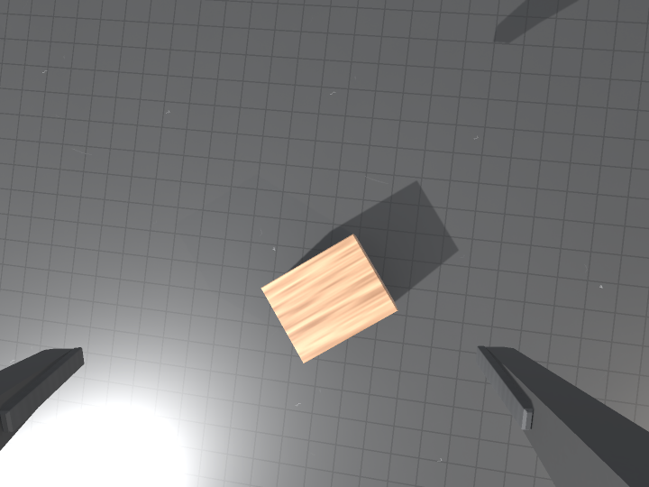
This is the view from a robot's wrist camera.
Straight-line distance, pixel (329, 278) to the block seen at (329, 298) in centimetres? No need to be exact.
=> 1 cm
Pixel (98, 307): more than 50 cm from the lens or not? Answer yes or no.
=> No
What distance separates the block seen at (329, 298) from the camera in centimetres? No need to be exact.
=> 19 cm
